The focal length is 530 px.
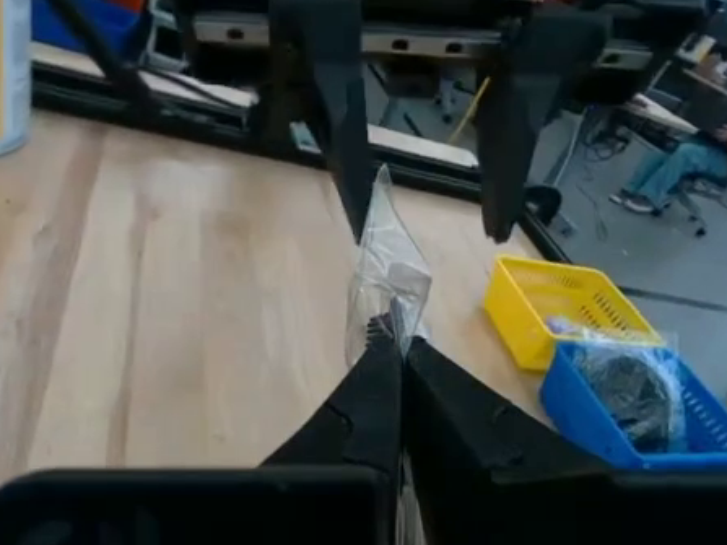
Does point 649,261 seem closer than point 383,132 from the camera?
No

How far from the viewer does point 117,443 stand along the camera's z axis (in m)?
0.296

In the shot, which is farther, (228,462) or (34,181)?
(34,181)

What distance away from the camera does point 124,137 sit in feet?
1.785

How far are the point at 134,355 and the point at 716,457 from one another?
429mm

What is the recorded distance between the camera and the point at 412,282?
126mm

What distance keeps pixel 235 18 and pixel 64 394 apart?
0.244m

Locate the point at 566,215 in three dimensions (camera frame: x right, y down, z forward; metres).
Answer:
(1.254, -0.353, 3.304)

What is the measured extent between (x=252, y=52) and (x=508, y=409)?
0.179 meters

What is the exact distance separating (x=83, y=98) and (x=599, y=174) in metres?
3.981

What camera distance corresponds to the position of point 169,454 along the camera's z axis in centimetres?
30.4

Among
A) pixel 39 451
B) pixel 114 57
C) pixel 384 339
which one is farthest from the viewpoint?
pixel 114 57

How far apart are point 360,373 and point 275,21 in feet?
0.419

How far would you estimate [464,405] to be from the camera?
7.4cm

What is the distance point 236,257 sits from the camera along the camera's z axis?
1.522 ft

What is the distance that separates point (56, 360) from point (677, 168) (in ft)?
14.292

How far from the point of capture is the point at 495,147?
0.182m

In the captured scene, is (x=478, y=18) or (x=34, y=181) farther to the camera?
(x=34, y=181)

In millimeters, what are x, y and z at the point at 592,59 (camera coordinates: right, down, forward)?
(77, -72, 179)

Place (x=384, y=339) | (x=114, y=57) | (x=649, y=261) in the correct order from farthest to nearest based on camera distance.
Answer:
(x=649, y=261)
(x=114, y=57)
(x=384, y=339)

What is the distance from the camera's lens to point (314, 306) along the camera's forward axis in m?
0.453

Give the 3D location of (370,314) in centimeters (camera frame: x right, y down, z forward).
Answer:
(0.1, 0.9, 11.8)

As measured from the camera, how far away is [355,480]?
34 mm
